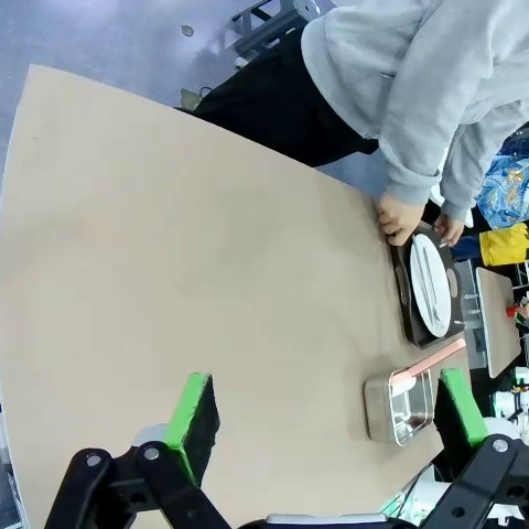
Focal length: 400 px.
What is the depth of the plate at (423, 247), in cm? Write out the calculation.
True span ≈ 25.1 cm
Edge pixels: (422, 235), (438, 336)
Span in the image = √((438 - 422)² + (336 - 235)²) = 102 px
Depth = focal length × true span / span in the image = 400 × 25.1 / 102 = 98.4 cm
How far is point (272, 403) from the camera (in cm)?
47.0
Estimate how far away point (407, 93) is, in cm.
57.1
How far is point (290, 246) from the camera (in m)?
0.561
